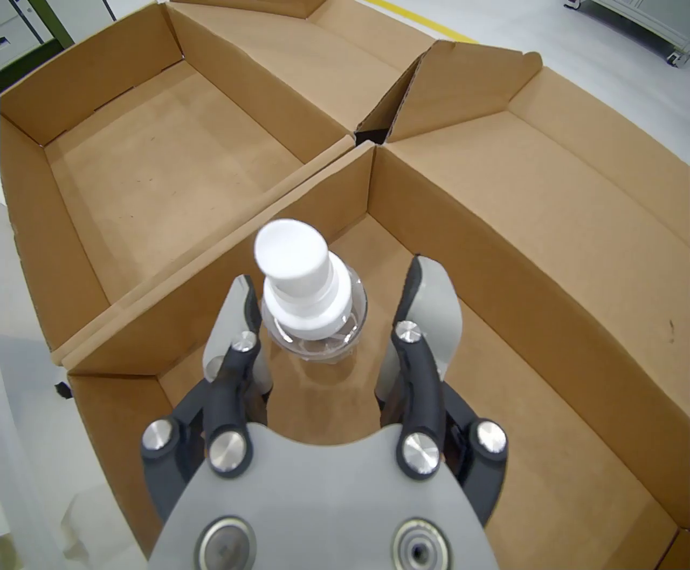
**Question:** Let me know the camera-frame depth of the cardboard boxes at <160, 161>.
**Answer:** 0.25 m

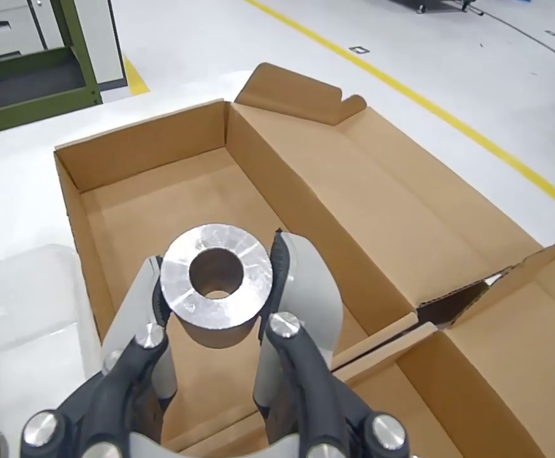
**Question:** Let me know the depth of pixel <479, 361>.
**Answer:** 0.21 m

